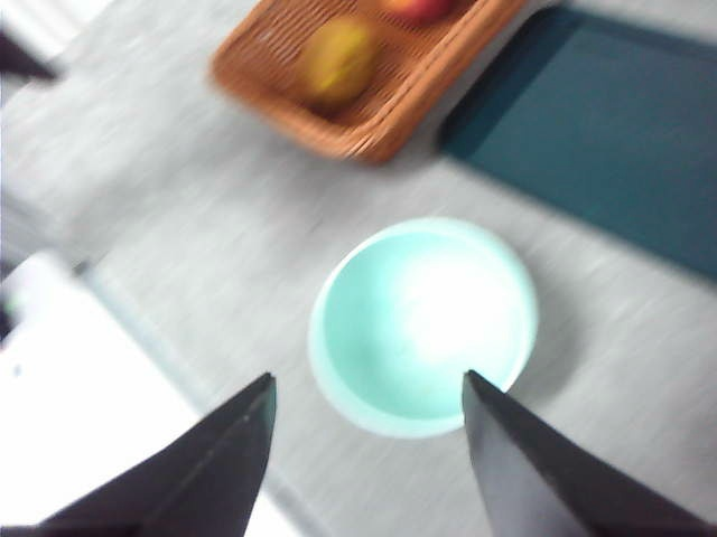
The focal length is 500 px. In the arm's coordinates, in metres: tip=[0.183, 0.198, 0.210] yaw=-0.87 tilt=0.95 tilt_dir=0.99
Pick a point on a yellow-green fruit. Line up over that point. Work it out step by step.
Yellow-green fruit: at (334, 58)
Spot straight below the gripper: (492, 483)
Error right in the image ≈ -0.073 m
Error up in the image ≈ 0.288 m
Image right, in the arm's axes = (cos(yaw), sin(yaw)) = (cos(-0.87), sin(-0.87)) = (0.645, -0.764)
Image up, in the arm's axes = (-sin(yaw), cos(yaw)) = (0.764, 0.645)
Move = error right × image right + error up × image up = -0.073 × (0.645, -0.764) + 0.288 × (0.764, 0.645) = (0.173, 0.242) m
New position = tip + move = (0.183, 0.198) + (0.173, 0.242) = (0.356, 0.440) m
Length of the move = √(0.173² + 0.242²) = 0.297 m
Already lined up (within 0.02 m)? 0.297 ≥ 0.02, so no
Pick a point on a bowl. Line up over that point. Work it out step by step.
Bowl: at (424, 324)
Spot straight below the gripper: (492, 483)
Error right in the image ≈ -0.032 m
Error up in the image ≈ 0.095 m
Image right, in the arm's axes = (cos(yaw), sin(yaw)) = (cos(-0.87), sin(-0.87)) = (0.645, -0.764)
Image up, in the arm's axes = (-sin(yaw), cos(yaw)) = (0.764, 0.645)
Move = error right × image right + error up × image up = -0.032 × (0.645, -0.764) + 0.095 × (0.764, 0.645) = (0.052, 0.086) m
New position = tip + move = (0.183, 0.198) + (0.052, 0.086) = (0.235, 0.284) m
Length of the move = √(0.052² + 0.086²) = 0.100 m
Already lined up (within 0.02 m)? 0.100 ≥ 0.02, so no
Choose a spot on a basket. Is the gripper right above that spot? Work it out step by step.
Basket: at (381, 112)
Spot straight below the gripper: (492, 483)
Error right in the image ≈ -0.036 m
Error up in the image ≈ 0.218 m
Image right, in the arm's axes = (cos(yaw), sin(yaw)) = (cos(-0.87), sin(-0.87)) = (0.645, -0.764)
Image up, in the arm's axes = (-sin(yaw), cos(yaw)) = (0.764, 0.645)
Move = error right × image right + error up × image up = -0.036 × (0.645, -0.764) + 0.218 × (0.764, 0.645) = (0.143, 0.168) m
New position = tip + move = (0.183, 0.198) + (0.143, 0.168) = (0.326, 0.366) m
Length of the move = √(0.143² + 0.168²) = 0.221 m
Lined up (within 0.02 m)? 0.221 ≥ 0.02, so no
